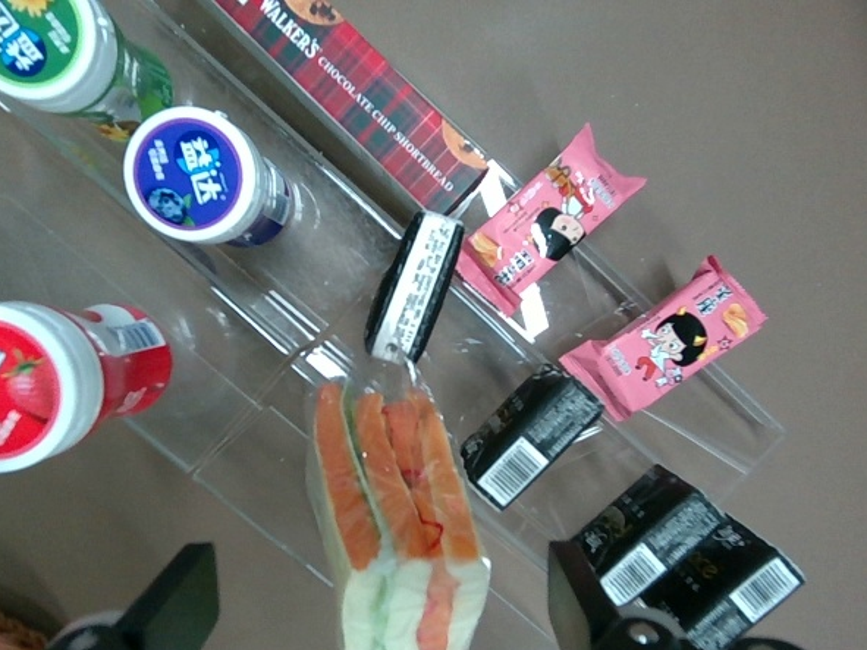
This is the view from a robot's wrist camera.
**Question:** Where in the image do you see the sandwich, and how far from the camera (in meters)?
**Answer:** (396, 537), 0.17 m

